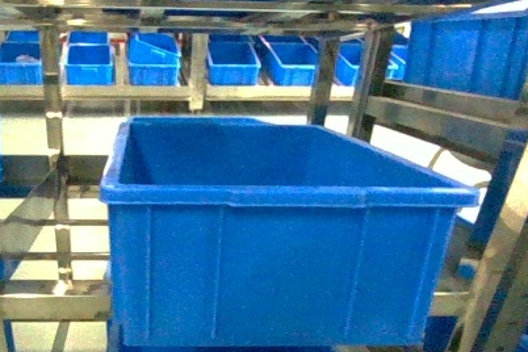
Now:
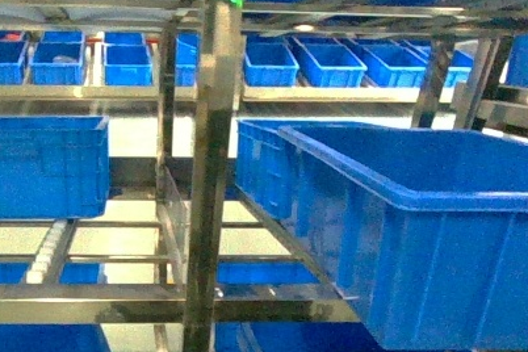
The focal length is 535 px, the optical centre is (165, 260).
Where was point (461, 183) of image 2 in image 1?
[306, 177]
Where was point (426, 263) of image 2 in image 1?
[143, 257]
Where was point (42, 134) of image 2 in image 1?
out of view
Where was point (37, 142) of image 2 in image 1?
out of view
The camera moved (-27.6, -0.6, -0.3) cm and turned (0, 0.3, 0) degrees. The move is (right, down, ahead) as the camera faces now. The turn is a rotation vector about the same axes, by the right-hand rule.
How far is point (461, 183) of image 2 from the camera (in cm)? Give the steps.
In image 1: (306, 177)
Lens distortion: small
Corrected for the turn = (306, 177) rotated by (0, -0.3, 0) degrees = (303, 177)
Disparity in x = 303 - 461 = -158 px
Pixels from centre = 303 - 165 = 138 px
Depth = (focal length * move right - pixels from centre * move ahead) / disparity = (535 * (-27.6) - 138 * (-0.3)) / (-158) = (-14766 - (-41.4)) / (-158) = -14724.6 / (-158) = 93.2 cm
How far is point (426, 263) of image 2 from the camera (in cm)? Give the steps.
In image 1: (143, 257)
Lens distortion: small
Corrected for the turn = (143, 257) rotated by (0, -0.3, 0) degrees = (140, 257)
Disparity in x = 140 - 426 = -286 px
Pixels from centre = 140 - 165 = -25 px
Depth = (focal length * move right - pixels from centre * move ahead) / disparity = (535 * (-27.6) - (-25) * (-0.3)) / (-286) = (-14766 - 7.5) / (-286) = -14773.5 / (-286) = 51.7 cm
